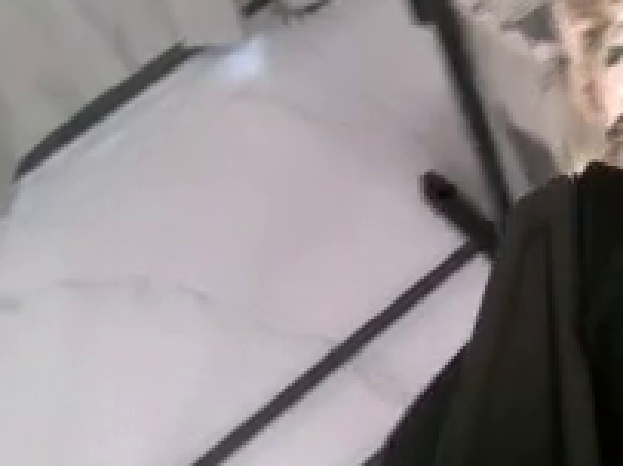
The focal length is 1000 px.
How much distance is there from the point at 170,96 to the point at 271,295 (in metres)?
0.437

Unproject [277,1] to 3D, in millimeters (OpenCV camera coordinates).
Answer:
(-46, -371, 1643)

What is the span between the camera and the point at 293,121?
1495 millimetres

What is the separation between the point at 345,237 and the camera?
4.385 ft

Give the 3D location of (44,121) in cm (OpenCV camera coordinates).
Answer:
(-38.4, -16.6, 158.5)

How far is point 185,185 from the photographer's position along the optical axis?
4.869ft

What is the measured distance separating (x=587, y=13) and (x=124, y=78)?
1.056 m

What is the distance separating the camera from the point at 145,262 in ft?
4.662

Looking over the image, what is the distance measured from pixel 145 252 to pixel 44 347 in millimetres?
178

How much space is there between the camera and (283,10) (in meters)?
1.632

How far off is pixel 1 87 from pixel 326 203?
50.8 cm

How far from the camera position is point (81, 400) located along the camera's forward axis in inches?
51.99

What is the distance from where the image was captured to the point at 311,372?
4.008ft

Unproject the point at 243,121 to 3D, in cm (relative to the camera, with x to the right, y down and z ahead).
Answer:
(-9.1, -16.5, 152.6)

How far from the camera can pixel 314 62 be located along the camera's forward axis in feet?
5.094

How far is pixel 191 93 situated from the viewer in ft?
5.232
